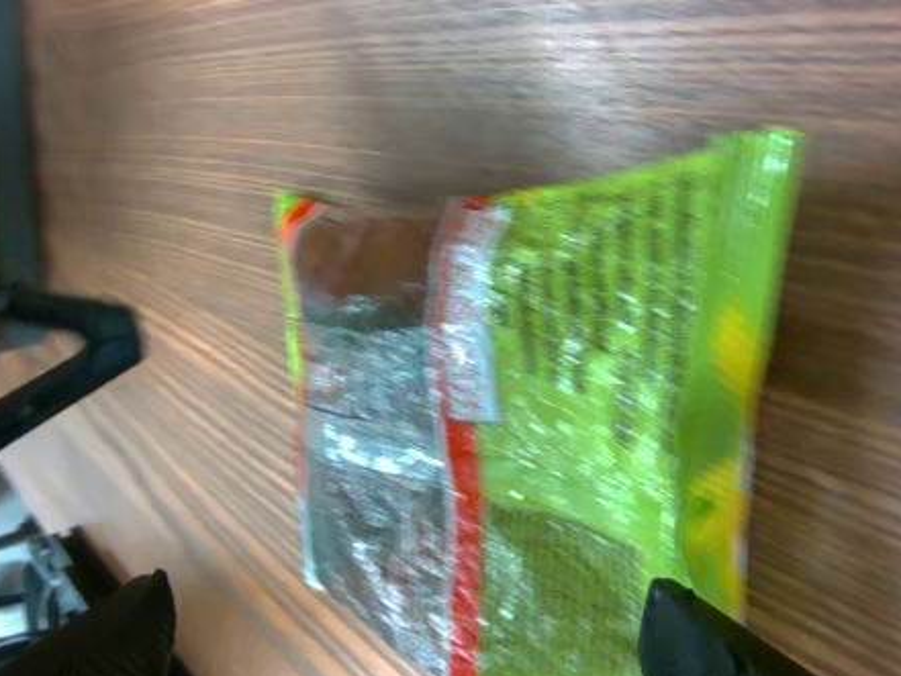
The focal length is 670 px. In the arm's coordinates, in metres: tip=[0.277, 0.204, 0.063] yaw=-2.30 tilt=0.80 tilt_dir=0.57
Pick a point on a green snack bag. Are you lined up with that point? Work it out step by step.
Green snack bag: pixel (591, 329)
Going straight down, the gripper lands at: (597, 497)
Error right in the picture ≈ -0.002 m
Error up in the picture ≈ 0.034 m
Picture right, in the arm's axes = (cos(yaw), sin(yaw)) = (cos(-2.30), sin(-2.30)) = (-0.666, -0.746)
Picture up, in the arm's axes = (-sin(yaw), cos(yaw)) = (0.746, -0.666)
Move = error right × picture right + error up × picture up = -0.002 × (-0.666, -0.746) + 0.034 × (0.746, -0.666) = (0.027, -0.021) m
New position = tip + move = (0.277, 0.204) + (0.027, -0.021) = (0.304, 0.183) m
Length of the move = √(0.027² + (-0.021)²) = 0.034 m
Lined up (within 0.02 m)? 0.034 ≥ 0.02, so no
